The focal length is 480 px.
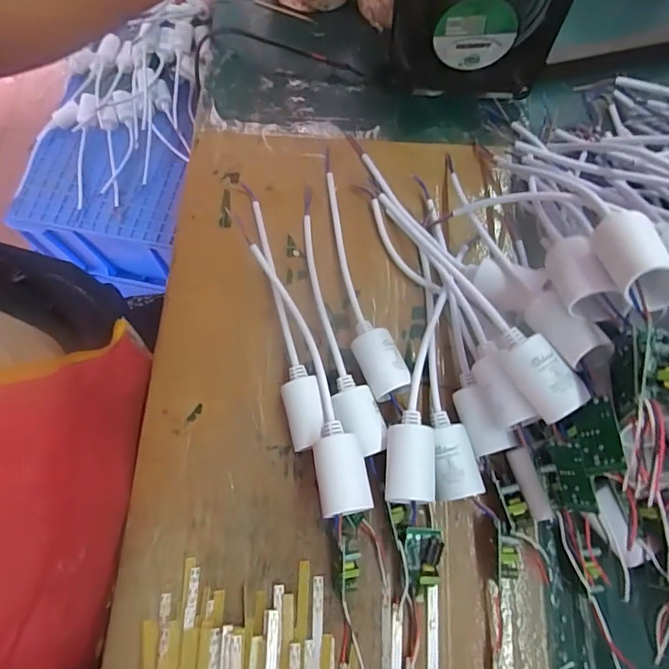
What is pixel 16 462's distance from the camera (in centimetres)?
23.7

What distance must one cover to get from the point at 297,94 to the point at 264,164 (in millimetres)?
78

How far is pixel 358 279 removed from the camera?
0.357 meters

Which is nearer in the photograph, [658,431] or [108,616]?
[658,431]

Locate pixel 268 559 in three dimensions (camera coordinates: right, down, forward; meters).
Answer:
(-0.041, 0.140, 0.294)

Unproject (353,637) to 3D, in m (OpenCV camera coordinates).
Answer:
(0.011, 0.179, 0.281)

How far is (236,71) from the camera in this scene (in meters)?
0.420

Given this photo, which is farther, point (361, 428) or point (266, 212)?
point (266, 212)

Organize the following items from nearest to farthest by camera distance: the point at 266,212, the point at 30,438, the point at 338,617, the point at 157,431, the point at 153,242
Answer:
the point at 30,438, the point at 338,617, the point at 157,431, the point at 266,212, the point at 153,242

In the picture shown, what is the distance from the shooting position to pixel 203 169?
38.5 centimetres

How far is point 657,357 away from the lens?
21.3 centimetres

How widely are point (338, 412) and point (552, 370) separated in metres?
0.126

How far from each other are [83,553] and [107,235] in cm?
55.5

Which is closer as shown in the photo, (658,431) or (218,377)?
(658,431)

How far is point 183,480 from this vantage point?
12.21 inches

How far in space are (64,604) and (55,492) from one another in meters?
0.062

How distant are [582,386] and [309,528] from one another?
0.182 m

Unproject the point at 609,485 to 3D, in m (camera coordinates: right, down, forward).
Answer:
(0.163, 0.090, 0.282)

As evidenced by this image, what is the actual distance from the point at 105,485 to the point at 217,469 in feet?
0.218

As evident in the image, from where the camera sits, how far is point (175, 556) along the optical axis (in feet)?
0.971

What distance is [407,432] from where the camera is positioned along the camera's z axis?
0.281m

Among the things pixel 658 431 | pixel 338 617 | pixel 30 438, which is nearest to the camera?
pixel 658 431

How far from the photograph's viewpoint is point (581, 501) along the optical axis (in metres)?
0.252
